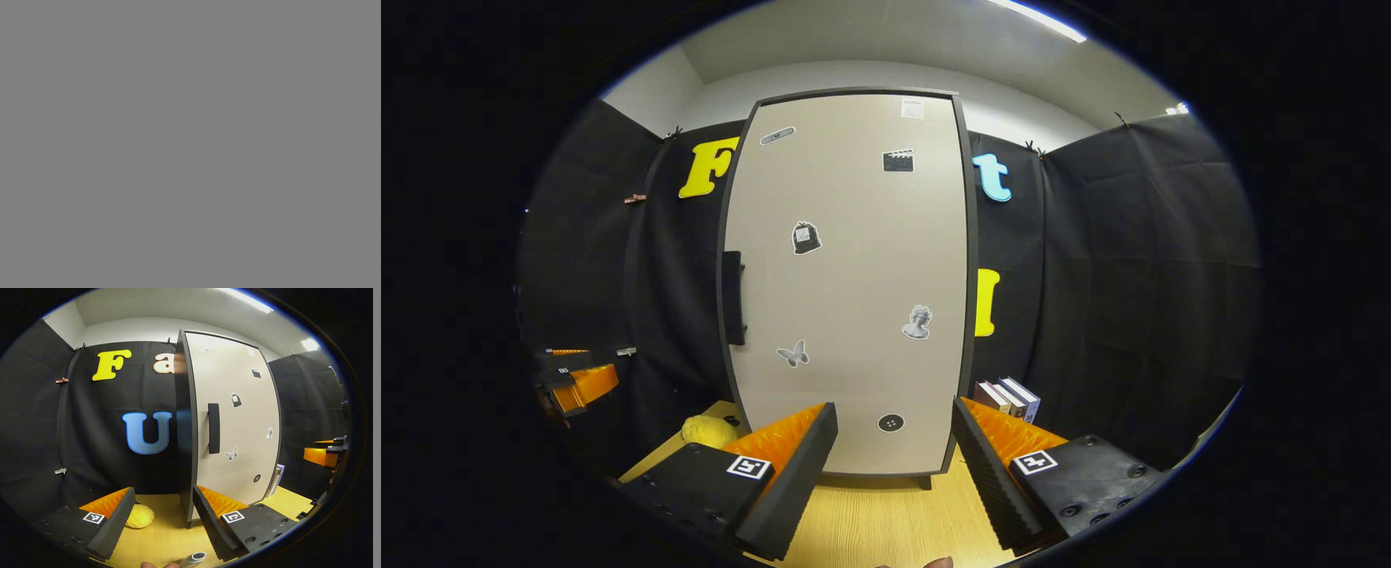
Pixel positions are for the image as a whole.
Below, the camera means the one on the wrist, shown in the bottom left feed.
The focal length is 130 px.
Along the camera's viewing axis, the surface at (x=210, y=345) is 35 centimeters out.
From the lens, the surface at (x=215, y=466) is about 35 centimeters away.
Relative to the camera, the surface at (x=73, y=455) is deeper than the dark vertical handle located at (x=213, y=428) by 24 centimeters.
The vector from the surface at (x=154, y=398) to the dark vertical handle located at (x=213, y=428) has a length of 60 centimeters.
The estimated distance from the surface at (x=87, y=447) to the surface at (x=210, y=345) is 93 centimeters.
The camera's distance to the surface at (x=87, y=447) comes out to 61 centimeters.
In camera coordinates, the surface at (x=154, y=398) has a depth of 79 centimeters.
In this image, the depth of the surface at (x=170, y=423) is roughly 82 centimeters.
